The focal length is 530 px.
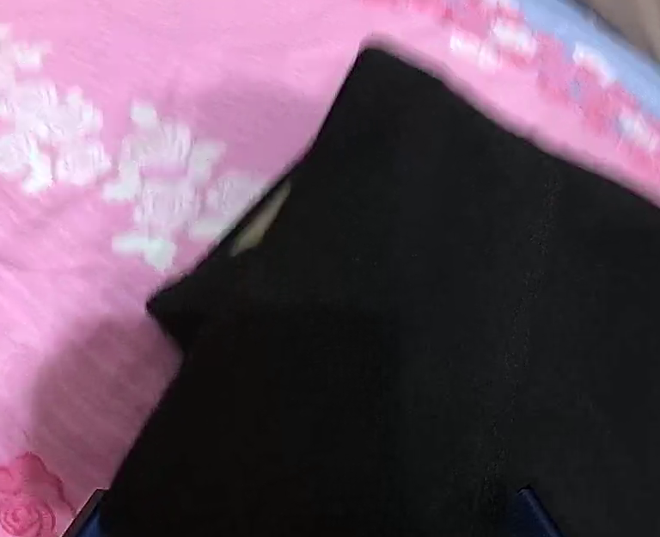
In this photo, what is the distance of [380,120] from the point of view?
176 mm

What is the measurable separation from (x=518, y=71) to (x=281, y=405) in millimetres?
288

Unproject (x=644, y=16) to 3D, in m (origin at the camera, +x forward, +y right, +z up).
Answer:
(0.390, 0.285, 0.244)

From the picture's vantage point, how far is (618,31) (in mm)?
425

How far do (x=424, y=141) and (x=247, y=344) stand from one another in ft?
0.299

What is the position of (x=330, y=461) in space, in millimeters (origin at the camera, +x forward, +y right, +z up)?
(117, 0, -44)

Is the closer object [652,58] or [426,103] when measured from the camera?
[426,103]

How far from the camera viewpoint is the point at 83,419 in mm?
134

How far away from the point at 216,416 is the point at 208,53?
19.0cm

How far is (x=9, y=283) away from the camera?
151 millimetres

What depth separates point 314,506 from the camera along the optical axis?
0.365 ft

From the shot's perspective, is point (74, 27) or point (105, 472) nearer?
point (105, 472)

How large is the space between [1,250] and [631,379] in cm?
22.2

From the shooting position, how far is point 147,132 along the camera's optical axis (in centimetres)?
20.2

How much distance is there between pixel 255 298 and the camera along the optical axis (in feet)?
0.449

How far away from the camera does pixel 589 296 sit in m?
0.173

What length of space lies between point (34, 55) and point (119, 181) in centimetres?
10.5

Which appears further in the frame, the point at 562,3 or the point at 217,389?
the point at 562,3

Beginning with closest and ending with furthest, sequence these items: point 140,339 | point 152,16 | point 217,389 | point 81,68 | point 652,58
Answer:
point 217,389 → point 140,339 → point 81,68 → point 152,16 → point 652,58

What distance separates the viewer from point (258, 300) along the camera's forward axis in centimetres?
13.7

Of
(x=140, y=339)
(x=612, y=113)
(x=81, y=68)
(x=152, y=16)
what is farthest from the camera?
(x=612, y=113)

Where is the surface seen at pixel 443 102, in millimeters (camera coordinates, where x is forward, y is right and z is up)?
(185, 41, 61)

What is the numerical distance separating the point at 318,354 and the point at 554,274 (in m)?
0.093
